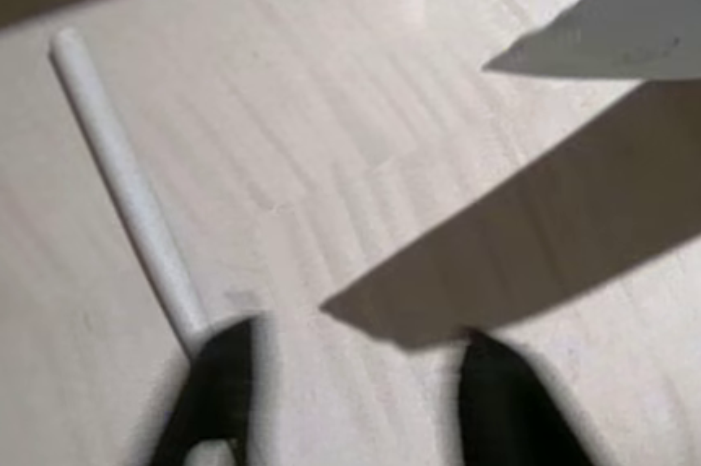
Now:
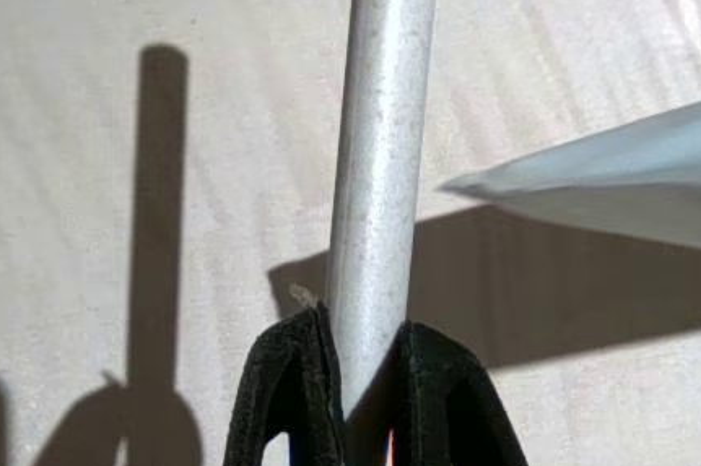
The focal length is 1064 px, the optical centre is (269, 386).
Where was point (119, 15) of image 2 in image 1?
[201, 60]
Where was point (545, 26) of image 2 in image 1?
[520, 6]
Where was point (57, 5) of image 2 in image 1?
[156, 61]
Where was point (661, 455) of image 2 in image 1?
out of view
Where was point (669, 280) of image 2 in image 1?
[674, 169]
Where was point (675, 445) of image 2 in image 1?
out of view
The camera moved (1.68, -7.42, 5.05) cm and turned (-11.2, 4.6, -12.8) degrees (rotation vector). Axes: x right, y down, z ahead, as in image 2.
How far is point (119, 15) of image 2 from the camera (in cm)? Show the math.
In image 1: (201, 60)
Lens distortion: small
With the camera's turn undone = (201, 60) rotated by (11.2, -4.6, 12.8) degrees = (211, -204)
Parallax in y = -204 − 15 = -219 px
Pixels from centre = -204 − 386 = -590 px
Depth = (focal length × move down − pixels from centre × move ahead) ÷ parallax = (1064 × (-7.42) − (-590) × 5.05) ÷ (-219) = (-7894.88 − (-2979.5)) ÷ (-219) = -4915.38 ÷ (-219) = 22.4 cm
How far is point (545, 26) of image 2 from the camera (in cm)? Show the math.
In image 1: (520, 6)
Lens distortion: small
With the camera's turn undone = (520, 6) rotated by (11.2, -4.6, 12.8) degrees = (557, -174)
Parallax in y = -174 − 26 = -200 px
Pixels from centre = -174 − 386 = -560 px
Depth = (focal length × move down − pixels from centre × move ahead) ÷ parallax = (1064 × (-7.42) − (-560) × 5.05) ÷ (-200) = (-7894.88 − (-2828)) ÷ (-200) = -5066.88 ÷ (-200) = 25.3 cm
